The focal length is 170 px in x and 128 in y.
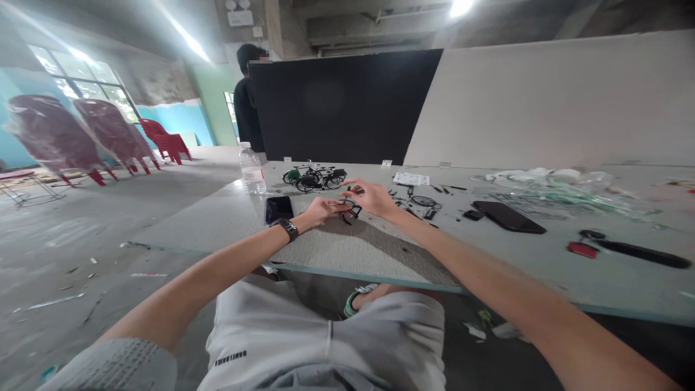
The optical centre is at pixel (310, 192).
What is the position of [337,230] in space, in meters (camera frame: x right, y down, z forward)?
(0.064, 0.119, 0.396)

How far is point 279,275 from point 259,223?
0.784 meters

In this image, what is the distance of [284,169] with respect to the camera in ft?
2.922

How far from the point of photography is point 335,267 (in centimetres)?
30.0

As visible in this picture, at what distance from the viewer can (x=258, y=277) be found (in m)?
0.543

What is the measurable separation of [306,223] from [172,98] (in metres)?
6.973

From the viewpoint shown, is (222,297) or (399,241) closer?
(399,241)

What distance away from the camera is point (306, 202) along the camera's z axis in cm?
53.7

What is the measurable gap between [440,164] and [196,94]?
246.86 inches

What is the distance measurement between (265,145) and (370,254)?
0.933 m

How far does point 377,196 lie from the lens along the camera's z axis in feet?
1.125

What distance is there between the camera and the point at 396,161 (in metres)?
0.924

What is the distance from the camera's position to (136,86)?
13.919 ft

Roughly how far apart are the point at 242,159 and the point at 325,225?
0.360 metres

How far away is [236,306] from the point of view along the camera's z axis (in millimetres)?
412

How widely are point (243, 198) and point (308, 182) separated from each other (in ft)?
0.750

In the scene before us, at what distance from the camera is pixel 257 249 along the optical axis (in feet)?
0.979

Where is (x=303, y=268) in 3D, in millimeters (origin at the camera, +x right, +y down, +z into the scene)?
(-11, 183, 305)

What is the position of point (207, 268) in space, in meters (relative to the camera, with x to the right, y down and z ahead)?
(-0.152, 0.149, 0.248)
